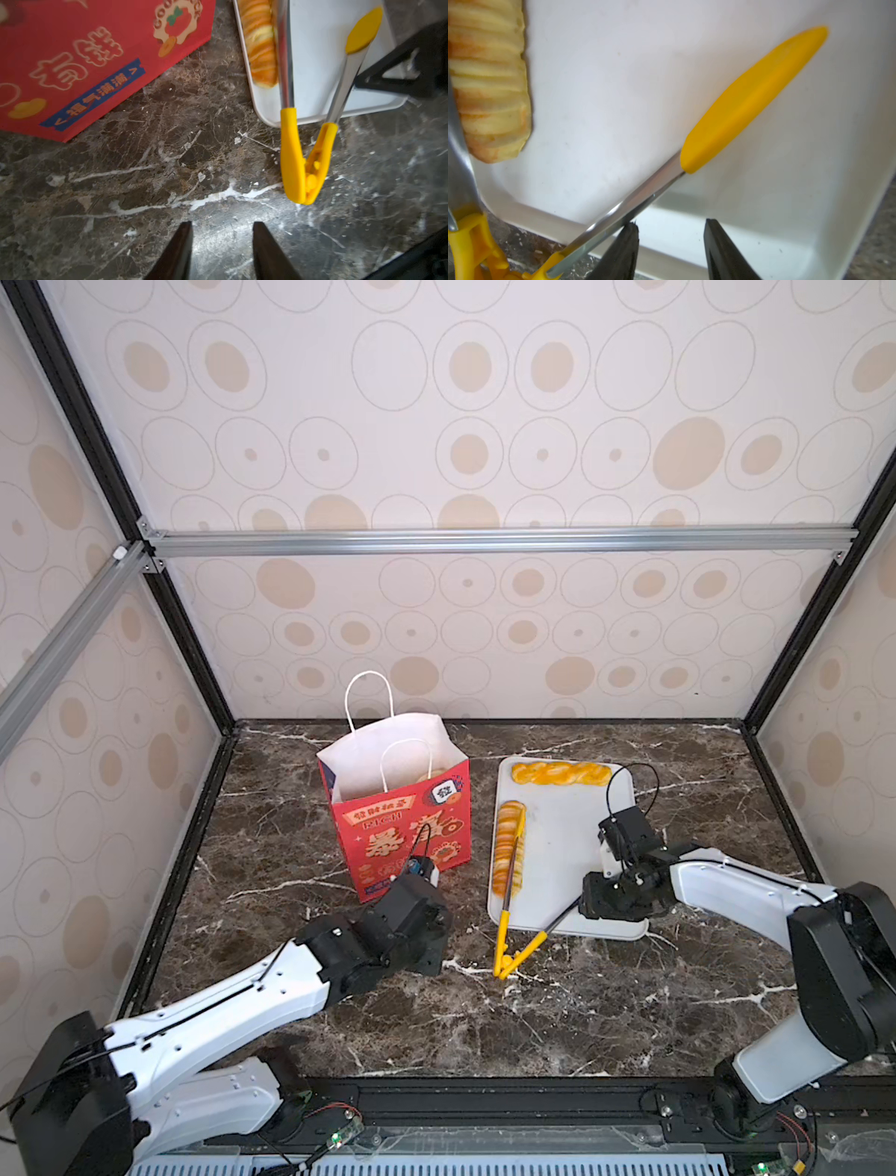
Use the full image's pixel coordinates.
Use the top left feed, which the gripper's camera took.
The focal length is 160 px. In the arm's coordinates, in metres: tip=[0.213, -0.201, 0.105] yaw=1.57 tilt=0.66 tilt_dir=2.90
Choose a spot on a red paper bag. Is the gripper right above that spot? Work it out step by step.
Red paper bag: at (85, 61)
Going straight down, the gripper lands at: (208, 198)
Error right in the picture ≈ -0.099 m
Error up in the picture ≈ 0.107 m
Picture right, in the arm's axes = (cos(yaw), sin(yaw)) = (cos(1.57), sin(1.57)) = (0.001, 1.000)
Picture up, in the arm's axes = (-sin(yaw), cos(yaw)) = (-1.000, 0.001)
Move = error right · picture right + error up · picture up = -0.099 · (0.001, 1.000) + 0.107 · (-1.000, 0.001) = (-0.107, -0.099) m
Target = tip + move = (0.213, -0.201) + (-0.107, -0.099) = (0.106, -0.300) m
Distance to move = √((-0.107)² + (-0.099)²) = 0.146 m
Lined up (within 0.02 m)? 0.146 ≥ 0.02, so no
